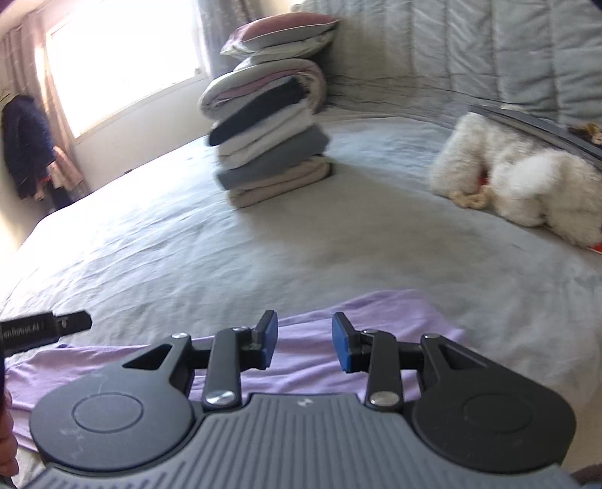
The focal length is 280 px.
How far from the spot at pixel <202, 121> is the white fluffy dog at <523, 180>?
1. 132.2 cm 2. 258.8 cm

2

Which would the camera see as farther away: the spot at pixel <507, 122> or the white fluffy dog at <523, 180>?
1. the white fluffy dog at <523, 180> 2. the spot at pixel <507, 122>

2

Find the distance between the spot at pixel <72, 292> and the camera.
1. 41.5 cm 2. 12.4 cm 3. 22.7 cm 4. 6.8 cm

1

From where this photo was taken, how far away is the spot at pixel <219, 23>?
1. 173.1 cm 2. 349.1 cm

1

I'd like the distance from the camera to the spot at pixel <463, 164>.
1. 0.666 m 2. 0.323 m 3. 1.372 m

2

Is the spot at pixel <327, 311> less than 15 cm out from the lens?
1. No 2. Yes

1

